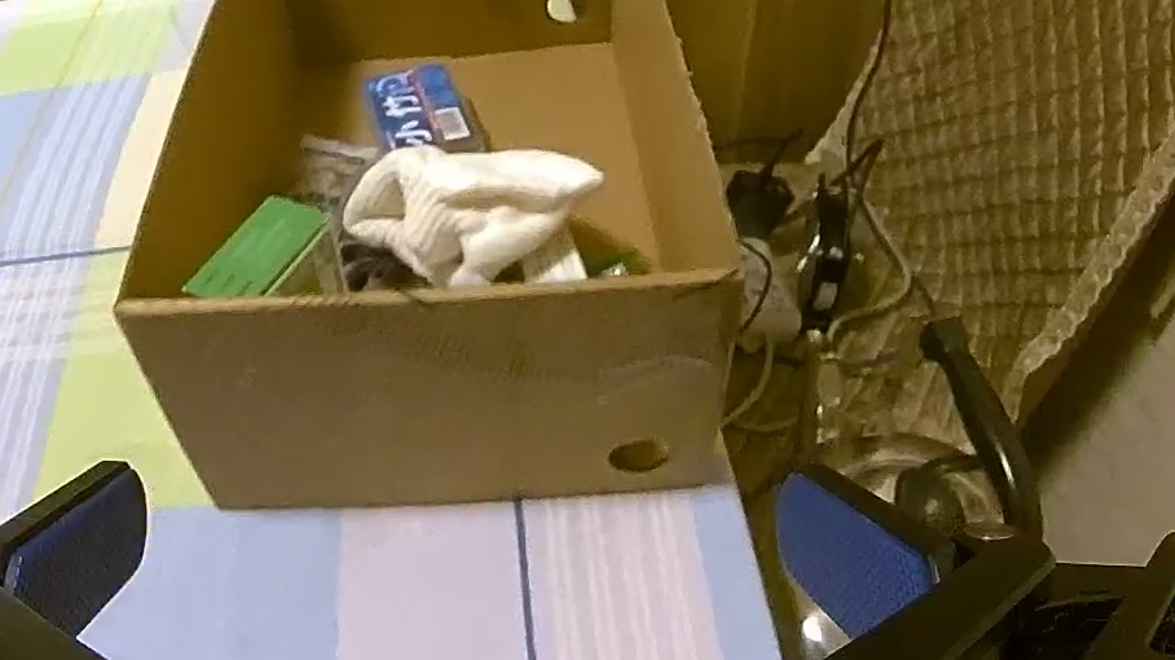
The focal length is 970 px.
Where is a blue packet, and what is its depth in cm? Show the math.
Pixel: (425, 106)
Endpoints: (374, 124), (463, 103)
Span in the image = √((463 − 374)² + (124 − 103)²) = 91 px
Real span ≈ 5.2 cm
Depth = focal length × real span ÷ span in the image = 970 × 5.2 ÷ 91 = 55.4 cm
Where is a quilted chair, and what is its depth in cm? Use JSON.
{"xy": [1100, 17], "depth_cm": 60.5}
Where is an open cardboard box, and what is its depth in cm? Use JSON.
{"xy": [425, 364], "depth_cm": 33.2}
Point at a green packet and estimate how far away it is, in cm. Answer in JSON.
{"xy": [258, 253], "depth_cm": 35.1}
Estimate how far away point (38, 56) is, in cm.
69.3
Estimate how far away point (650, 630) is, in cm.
35.1
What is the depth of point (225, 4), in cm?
47.6
